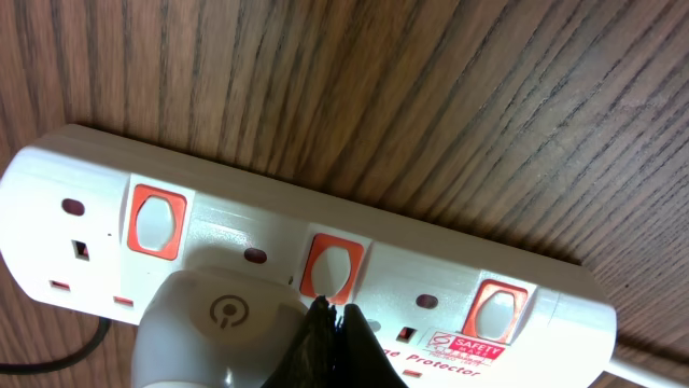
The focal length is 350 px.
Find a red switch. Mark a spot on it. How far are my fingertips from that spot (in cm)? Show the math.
Where the fingertips would meet: pixel (340, 321), depth ~ 9.5 cm
Red switch: pixel (336, 254), depth ~ 10.5 cm
Forward = object depth - fingertip depth = 10.5 - 9.5 = 1.0 cm
Right of the fingertips ~ -0.1 cm
Down from the fingertips ~ -1.6 cm
Straight-line distance = sqrt(forward**2 + right**2 + down**2) = sqrt(1.0**2 + (-0.1)**2 + (-1.6)**2) = 1.9 cm
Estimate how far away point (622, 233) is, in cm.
11.7
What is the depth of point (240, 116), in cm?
10.6
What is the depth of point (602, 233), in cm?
11.7
